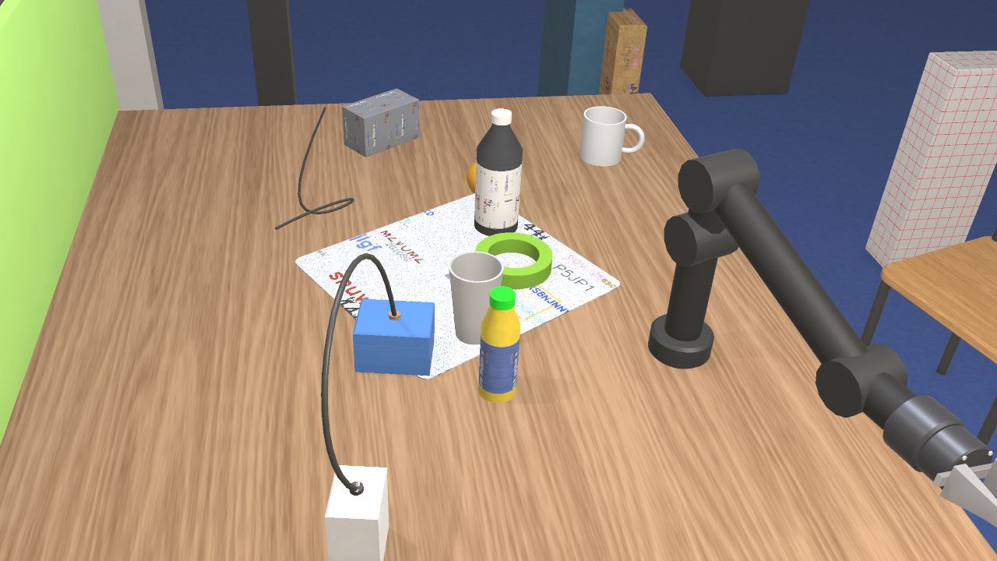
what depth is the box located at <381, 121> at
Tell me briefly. Roughly 1.62 m from the viewpoint.
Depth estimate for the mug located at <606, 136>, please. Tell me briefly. About 1.61 m.
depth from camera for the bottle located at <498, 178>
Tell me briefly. 1.38 m.
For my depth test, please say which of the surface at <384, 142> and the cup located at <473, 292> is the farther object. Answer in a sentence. The surface at <384, 142> is deeper.
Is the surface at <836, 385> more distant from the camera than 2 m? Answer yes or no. no
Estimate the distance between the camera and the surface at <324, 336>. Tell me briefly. Roughly 1.22 m.
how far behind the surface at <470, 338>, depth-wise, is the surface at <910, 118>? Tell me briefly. Something like 1.71 m.
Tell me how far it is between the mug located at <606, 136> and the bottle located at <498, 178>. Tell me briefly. Straight line: 0.32 m.
